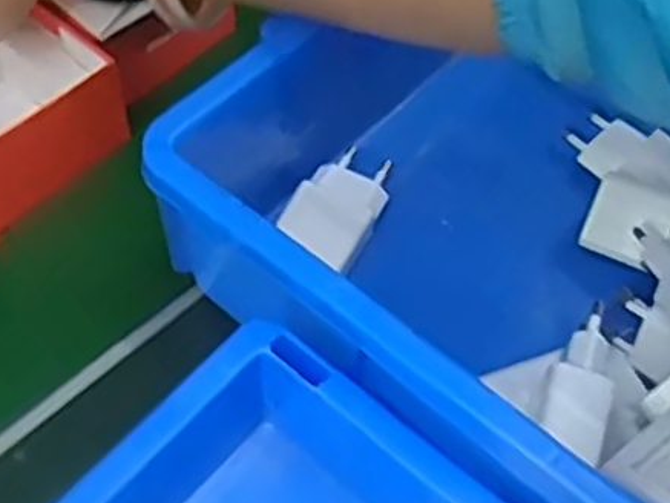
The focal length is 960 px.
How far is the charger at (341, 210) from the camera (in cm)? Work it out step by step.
Endpoints: (389, 160), (326, 265)
Real size ≈ 5.5 cm
Apparent size = sqrt((389 - 326)^2 + (265 - 160)^2) = 122 px
Depth = focal length * real size / apparent size = 960 * 5.5 / 122 = 43.3 cm
